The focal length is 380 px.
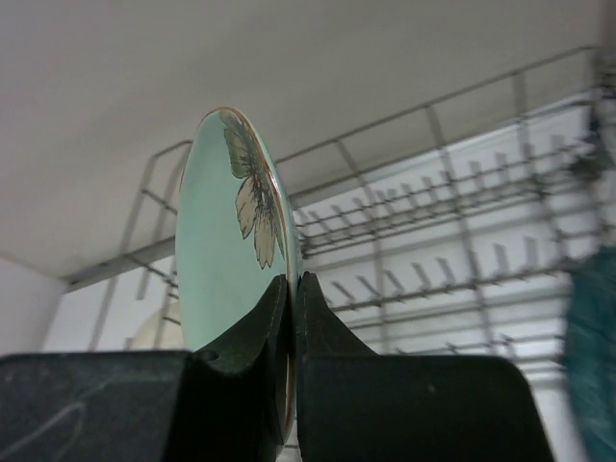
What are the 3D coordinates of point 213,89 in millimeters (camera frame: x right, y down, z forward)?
(-135, -203, 530)

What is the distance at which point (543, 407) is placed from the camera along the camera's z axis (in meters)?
0.35

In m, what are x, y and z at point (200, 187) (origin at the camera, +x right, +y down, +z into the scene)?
(-0.070, -0.030, 0.243)

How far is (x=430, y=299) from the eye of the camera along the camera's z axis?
45.4 centimetres

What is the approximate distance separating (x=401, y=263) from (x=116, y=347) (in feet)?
1.80

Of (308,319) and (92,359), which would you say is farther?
(308,319)

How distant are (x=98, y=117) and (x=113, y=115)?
24mm

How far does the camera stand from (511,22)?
0.47 m

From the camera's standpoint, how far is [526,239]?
0.43m

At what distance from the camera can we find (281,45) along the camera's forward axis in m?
0.48

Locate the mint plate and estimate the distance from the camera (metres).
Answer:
[226,250], 0.227 metres

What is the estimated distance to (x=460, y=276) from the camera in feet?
1.48

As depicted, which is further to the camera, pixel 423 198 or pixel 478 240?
pixel 423 198

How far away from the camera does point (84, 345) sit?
29.65 inches

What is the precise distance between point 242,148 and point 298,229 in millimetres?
426

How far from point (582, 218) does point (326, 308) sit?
428 millimetres

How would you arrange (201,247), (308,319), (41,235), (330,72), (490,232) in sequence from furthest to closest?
1. (41,235)
2. (330,72)
3. (490,232)
4. (201,247)
5. (308,319)

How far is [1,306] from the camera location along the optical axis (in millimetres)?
808
